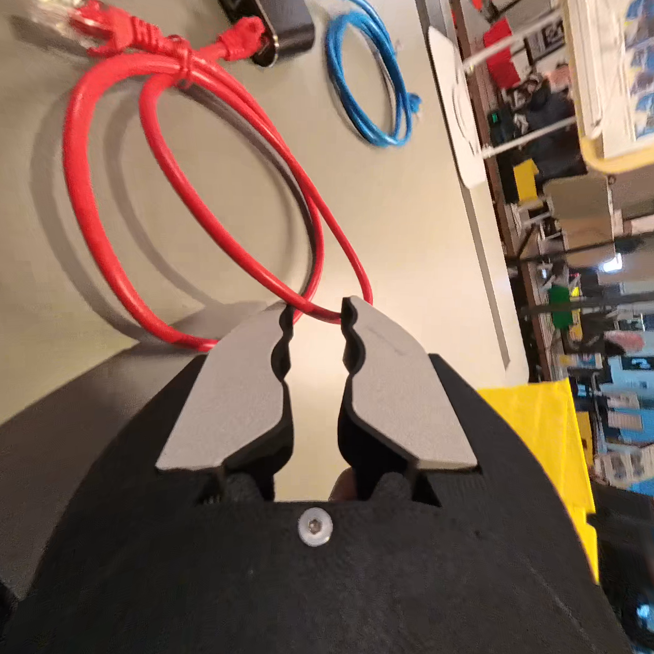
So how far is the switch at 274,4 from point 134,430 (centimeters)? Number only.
23.4

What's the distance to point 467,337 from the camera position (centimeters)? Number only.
42.3

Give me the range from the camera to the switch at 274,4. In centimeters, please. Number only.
16.8

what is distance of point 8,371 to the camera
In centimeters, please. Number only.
9.5

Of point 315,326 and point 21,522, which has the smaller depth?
point 21,522

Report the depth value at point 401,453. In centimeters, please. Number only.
6.6

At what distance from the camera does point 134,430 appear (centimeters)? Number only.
7.0

